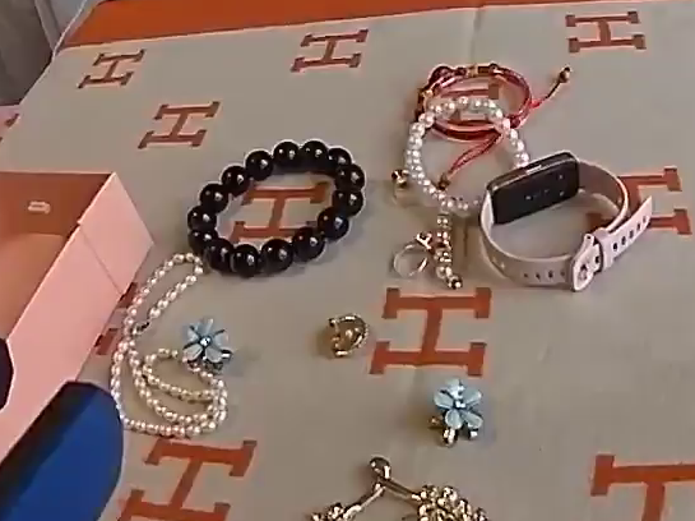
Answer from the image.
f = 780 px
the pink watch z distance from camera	347 millimeters
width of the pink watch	64 millimeters
